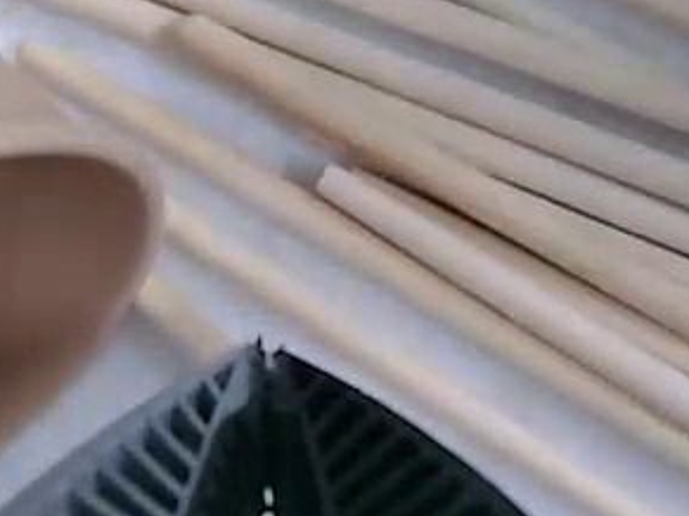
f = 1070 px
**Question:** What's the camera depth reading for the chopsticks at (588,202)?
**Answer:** 141 mm

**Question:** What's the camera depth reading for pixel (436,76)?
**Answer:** 144 mm

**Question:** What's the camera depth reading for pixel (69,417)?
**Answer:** 144 mm

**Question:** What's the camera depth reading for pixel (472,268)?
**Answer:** 140 mm

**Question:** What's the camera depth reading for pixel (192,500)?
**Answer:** 100 mm

